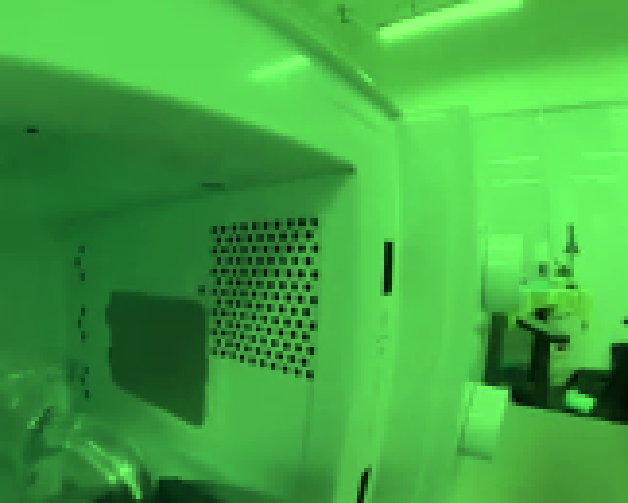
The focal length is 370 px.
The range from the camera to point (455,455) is 7.3 in.
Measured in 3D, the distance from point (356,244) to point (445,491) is 5.7 in.
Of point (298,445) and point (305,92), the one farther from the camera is point (298,445).
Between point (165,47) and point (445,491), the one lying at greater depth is point (445,491).
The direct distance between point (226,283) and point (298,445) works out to 3.3 in.
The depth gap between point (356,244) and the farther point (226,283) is 1.2 in.
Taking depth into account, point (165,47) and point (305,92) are 2.0 in apart.
